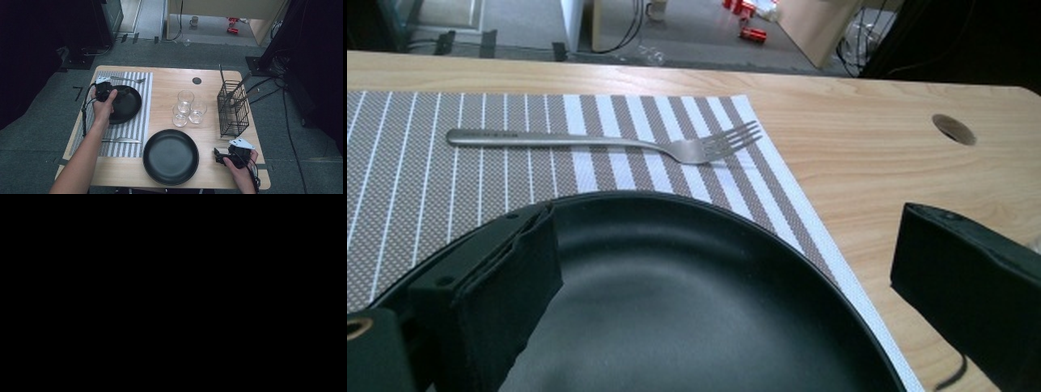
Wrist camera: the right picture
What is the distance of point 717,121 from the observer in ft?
0.917

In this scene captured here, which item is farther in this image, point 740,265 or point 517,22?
point 517,22

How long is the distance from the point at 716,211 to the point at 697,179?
56 millimetres

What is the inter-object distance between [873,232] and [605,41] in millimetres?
1529

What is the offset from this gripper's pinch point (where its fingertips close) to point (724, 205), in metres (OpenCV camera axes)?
(0.010, -0.002, 0.112)

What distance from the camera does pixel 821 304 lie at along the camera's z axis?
0.169 m

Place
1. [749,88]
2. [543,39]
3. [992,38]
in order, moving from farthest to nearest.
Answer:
[543,39] > [992,38] > [749,88]

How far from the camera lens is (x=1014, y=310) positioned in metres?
0.062

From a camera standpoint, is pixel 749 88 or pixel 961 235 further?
pixel 749 88

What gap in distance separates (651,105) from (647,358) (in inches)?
7.29

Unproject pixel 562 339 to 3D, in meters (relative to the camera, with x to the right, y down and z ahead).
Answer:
(-0.054, 0.059, 0.146)

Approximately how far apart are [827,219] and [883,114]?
0.180 m

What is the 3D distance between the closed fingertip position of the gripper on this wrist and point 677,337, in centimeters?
7.4

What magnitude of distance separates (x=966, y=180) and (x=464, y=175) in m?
0.390

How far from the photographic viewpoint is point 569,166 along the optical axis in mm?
216

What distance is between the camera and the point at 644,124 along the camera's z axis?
255 millimetres

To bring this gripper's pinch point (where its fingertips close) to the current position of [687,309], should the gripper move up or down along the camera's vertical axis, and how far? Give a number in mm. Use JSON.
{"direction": "down", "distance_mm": 46}

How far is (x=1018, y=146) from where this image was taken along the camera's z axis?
38.4 centimetres

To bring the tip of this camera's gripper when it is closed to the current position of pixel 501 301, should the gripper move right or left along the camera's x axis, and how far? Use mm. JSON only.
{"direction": "left", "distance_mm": 45}

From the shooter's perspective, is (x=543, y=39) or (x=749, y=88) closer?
(x=749, y=88)

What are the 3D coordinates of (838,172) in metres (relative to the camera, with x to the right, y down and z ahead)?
(0.114, -0.018, 0.277)

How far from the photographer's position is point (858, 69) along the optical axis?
1.926 metres

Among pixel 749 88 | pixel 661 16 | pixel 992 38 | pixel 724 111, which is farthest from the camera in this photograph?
pixel 661 16

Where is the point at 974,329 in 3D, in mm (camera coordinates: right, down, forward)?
(55, 26, 69)

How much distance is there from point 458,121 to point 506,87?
0.045 metres

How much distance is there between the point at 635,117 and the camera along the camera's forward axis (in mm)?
259

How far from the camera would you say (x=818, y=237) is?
8.99 inches
